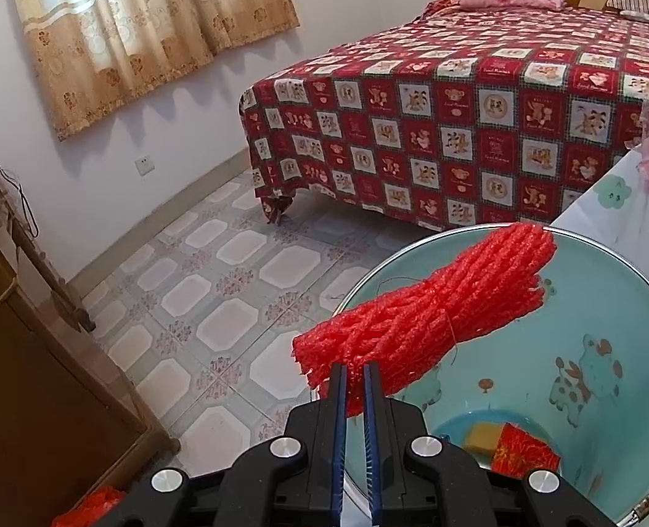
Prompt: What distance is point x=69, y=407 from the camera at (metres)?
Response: 0.628 m

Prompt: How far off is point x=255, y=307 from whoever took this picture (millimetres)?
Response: 1207 mm

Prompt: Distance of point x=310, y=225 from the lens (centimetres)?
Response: 147.9 cm

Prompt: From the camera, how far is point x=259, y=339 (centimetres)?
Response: 109.6 cm

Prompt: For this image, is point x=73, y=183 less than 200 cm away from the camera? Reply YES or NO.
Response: YES

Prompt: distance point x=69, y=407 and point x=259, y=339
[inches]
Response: 23.2 in

